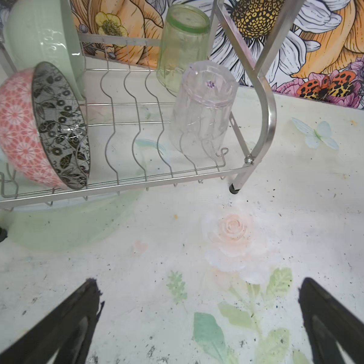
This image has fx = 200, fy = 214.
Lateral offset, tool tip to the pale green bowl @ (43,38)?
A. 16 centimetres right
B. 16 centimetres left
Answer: B
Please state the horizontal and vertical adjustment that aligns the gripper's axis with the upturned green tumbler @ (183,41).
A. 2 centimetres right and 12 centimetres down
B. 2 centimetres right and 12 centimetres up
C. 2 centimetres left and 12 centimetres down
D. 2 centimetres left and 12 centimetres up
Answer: D
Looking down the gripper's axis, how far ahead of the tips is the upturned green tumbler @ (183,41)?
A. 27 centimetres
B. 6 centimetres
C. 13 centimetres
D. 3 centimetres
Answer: A
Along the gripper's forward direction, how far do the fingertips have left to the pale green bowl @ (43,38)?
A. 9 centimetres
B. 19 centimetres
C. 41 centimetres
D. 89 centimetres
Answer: B
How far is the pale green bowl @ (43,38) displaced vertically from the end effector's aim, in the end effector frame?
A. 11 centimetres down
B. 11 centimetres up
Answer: B
